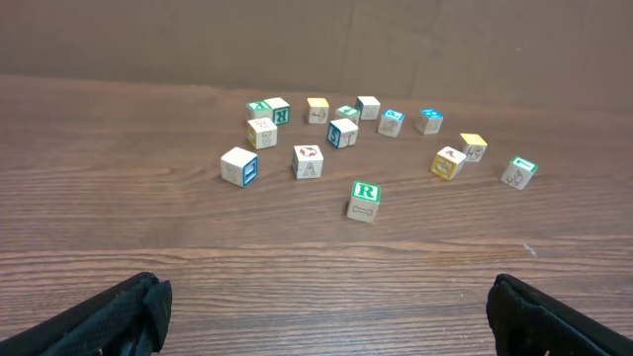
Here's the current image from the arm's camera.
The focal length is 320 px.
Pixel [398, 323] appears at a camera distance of 258mm.
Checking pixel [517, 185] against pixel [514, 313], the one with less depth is pixel [514, 313].
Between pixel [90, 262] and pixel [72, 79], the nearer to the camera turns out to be pixel [90, 262].
